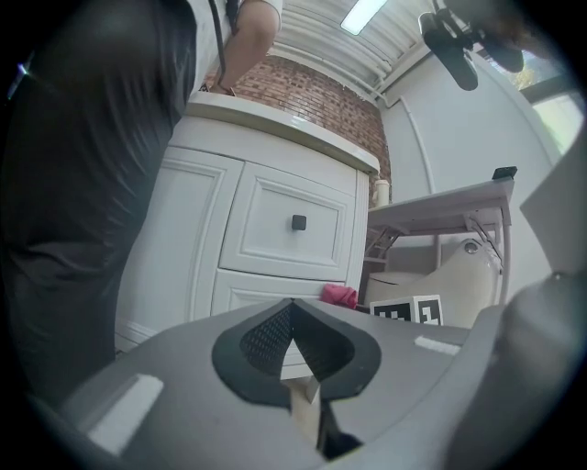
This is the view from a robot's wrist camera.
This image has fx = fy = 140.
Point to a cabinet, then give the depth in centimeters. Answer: x=274, y=229, 27.6 centimeters
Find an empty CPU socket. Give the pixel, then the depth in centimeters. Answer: not found
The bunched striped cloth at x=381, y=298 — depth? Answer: not in frame
